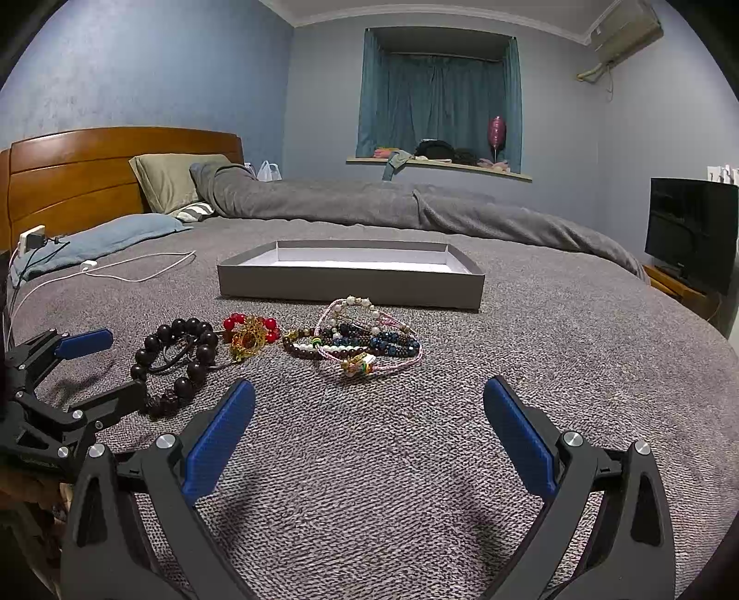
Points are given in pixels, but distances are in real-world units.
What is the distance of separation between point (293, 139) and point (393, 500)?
2860 millimetres

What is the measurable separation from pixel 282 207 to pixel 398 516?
42.32 inches

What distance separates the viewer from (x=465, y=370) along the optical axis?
18.2cm

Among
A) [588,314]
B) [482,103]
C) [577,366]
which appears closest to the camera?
[577,366]

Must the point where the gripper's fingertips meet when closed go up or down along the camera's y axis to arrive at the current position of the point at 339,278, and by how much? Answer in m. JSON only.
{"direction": "up", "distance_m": 0.061}

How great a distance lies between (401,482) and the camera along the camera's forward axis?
0.390 feet

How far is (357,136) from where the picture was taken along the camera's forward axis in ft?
7.24

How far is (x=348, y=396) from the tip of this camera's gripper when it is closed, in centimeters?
4.1

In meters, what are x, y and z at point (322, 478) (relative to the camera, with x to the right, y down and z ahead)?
(-0.021, 0.086, 0.119)

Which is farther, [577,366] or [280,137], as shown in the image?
[280,137]

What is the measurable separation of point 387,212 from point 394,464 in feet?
2.73

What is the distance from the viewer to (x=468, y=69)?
82.73 inches

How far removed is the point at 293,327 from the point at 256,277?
8.8cm

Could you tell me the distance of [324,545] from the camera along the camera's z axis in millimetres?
88

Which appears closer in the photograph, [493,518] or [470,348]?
[493,518]

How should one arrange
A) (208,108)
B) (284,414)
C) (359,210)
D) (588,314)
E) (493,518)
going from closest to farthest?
1. (493,518)
2. (284,414)
3. (588,314)
4. (359,210)
5. (208,108)

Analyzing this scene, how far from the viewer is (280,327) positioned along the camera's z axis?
235 millimetres

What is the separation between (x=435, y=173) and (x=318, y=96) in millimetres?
1329

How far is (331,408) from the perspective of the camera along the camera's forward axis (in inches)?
6.19

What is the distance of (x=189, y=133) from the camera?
125.6 centimetres

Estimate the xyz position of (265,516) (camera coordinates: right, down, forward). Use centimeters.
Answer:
(-4.6, 9.7, 9.6)

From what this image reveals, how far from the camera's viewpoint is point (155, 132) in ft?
3.34

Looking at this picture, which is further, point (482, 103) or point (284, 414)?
point (482, 103)

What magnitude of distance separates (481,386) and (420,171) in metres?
2.39

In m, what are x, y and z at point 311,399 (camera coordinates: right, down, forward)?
(-0.033, 0.057, 0.162)

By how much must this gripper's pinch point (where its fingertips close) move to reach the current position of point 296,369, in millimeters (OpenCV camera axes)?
(-47, 7, 50)

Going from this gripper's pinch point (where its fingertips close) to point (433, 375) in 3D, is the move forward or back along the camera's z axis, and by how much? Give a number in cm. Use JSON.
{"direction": "forward", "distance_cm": 4.9}
